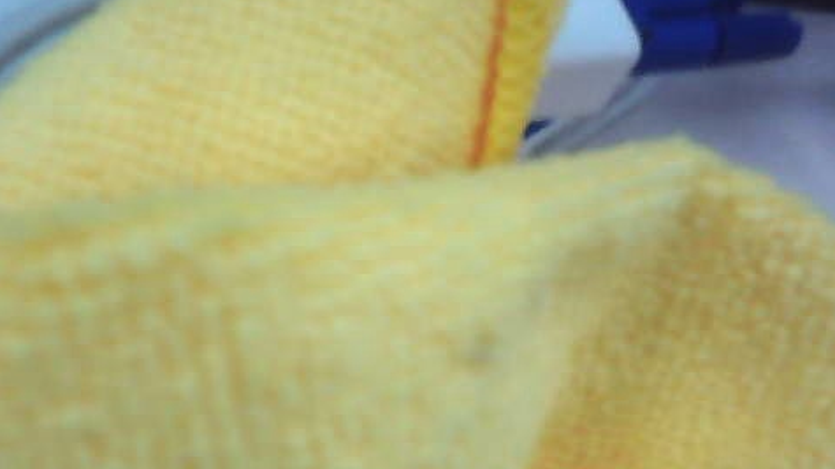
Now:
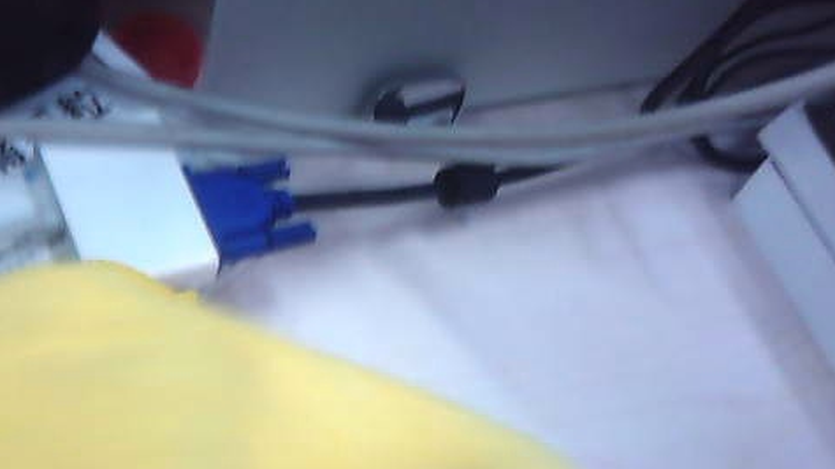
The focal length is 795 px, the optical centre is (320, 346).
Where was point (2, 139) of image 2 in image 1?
out of view
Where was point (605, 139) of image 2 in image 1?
out of view
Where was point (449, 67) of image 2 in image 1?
out of view
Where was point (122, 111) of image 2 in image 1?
out of view
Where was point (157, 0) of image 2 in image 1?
out of view
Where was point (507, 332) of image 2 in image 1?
out of view
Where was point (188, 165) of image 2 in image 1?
out of view
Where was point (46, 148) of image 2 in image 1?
out of view
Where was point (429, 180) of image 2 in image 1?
out of view
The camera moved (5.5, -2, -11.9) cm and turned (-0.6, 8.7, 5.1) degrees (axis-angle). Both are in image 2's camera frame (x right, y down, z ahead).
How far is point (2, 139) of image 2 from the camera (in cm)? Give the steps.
Match in image 1: out of view, so can't triangulate
Depth by eye: about 23.5 cm
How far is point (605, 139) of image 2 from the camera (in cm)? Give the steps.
Match in image 1: out of view, so can't triangulate
Depth by eye: about 32.2 cm
